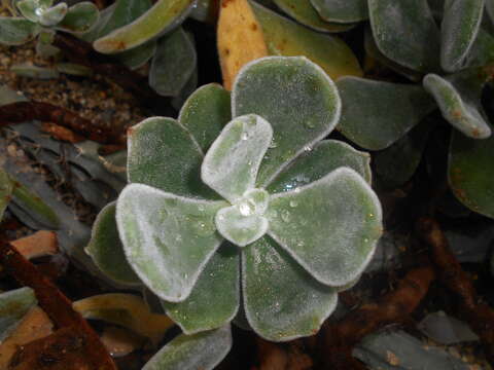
(1) Would a ruler show the small succulent rosette at pixel (244, 205) as wider than 20 centimetres?
[1] Yes
[2] No
Solution: 2
(2) what depth is the small succulent rosette at pixel (244, 205) at
[1] 23 centimetres
[2] 14 centimetres
Solution: 1
(3) Before I do anything, I need to know how wide the thick fleshy leaf at pixel (287, 106) is.
[1] 3 centimetres
[2] 2 centimetres
Solution: 1
(4) i need the depth for the thick fleshy leaf at pixel (287, 106)
[1] 24 centimetres
[2] 11 centimetres
Solution: 1
